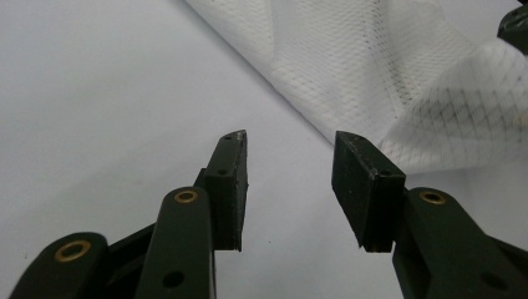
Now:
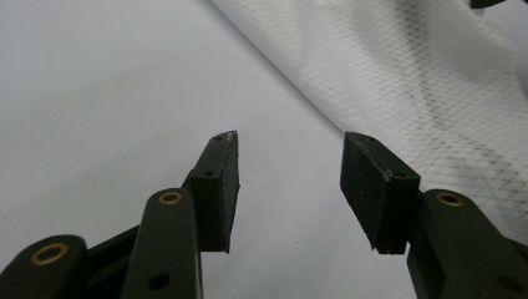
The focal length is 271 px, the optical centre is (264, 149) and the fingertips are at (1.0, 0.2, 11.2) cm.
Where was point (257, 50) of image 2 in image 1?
[228, 46]
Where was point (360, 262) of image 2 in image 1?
[346, 260]
